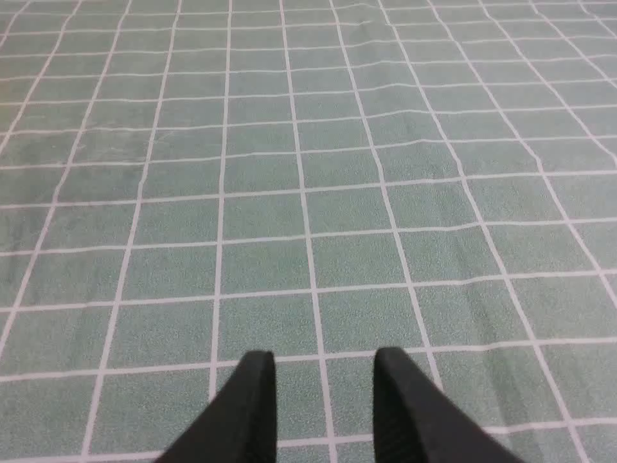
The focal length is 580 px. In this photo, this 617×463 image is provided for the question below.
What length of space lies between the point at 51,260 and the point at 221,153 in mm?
126

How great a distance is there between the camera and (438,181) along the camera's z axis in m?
0.353

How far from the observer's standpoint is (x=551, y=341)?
0.262 metres

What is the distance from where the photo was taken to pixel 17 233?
32.1 cm

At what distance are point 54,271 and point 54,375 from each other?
67 mm

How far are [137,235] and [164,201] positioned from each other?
3.1cm

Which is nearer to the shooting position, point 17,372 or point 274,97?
point 17,372

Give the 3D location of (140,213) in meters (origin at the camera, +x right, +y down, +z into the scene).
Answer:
(-0.097, -0.011, 0.334)

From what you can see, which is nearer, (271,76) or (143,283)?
(143,283)

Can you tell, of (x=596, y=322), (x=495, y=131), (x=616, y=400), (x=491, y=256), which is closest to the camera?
(x=616, y=400)

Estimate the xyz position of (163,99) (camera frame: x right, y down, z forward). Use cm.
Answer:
(-10.7, -9.8, 43.3)

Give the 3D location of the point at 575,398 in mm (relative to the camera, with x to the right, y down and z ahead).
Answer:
(109, 68, 240)

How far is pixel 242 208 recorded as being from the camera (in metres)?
0.336

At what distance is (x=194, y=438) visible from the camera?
0.081m

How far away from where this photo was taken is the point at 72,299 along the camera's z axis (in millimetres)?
285

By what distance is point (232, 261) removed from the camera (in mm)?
303

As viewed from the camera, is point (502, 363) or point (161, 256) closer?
point (502, 363)

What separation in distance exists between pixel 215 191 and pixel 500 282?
0.169 metres

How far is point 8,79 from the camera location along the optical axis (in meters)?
0.459

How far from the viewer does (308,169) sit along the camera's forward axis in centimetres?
36.4

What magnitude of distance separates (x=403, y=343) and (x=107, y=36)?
0.404m

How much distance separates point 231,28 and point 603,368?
414mm

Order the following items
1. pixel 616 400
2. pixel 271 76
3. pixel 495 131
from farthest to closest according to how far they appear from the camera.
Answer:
pixel 271 76
pixel 495 131
pixel 616 400
